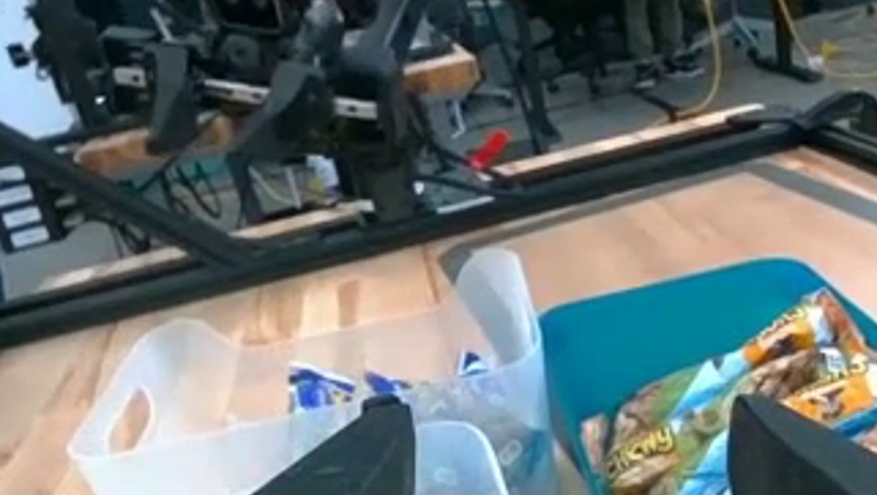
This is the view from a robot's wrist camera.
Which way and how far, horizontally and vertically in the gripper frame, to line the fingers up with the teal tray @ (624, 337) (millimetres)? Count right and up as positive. (43, -106)
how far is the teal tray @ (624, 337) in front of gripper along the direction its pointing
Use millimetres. 283
